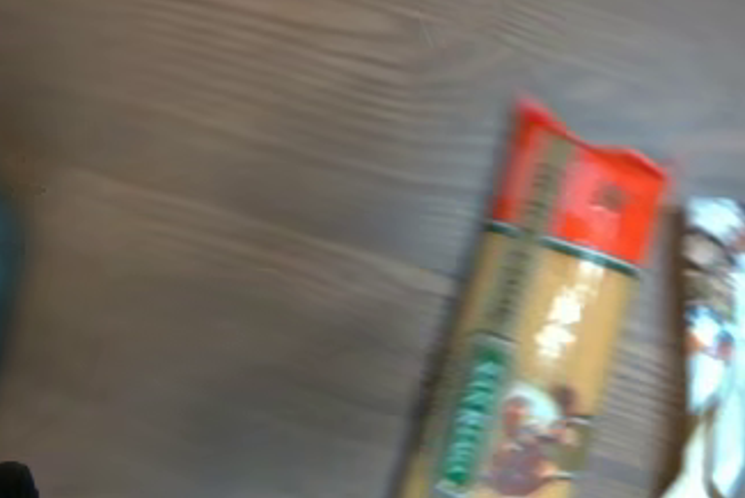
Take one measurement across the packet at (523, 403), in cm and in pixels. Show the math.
Real span ≈ 7.7 cm
Edge pixels: (439, 377), (590, 425)
Span in the image = √((590 − 439)² + (425 − 377)²) = 158 px
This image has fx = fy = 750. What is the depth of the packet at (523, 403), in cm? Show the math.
Distance = focal length × real span ÷ span in the image = 750 × 7.7 ÷ 158 = 36.6 cm
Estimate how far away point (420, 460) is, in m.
0.37
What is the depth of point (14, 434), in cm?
39.2
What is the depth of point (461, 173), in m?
0.39
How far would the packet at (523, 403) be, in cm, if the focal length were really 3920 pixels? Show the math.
Distance = focal length × real span ÷ span in the image = 3920 × 7.7 ÷ 158 = 191.0 cm
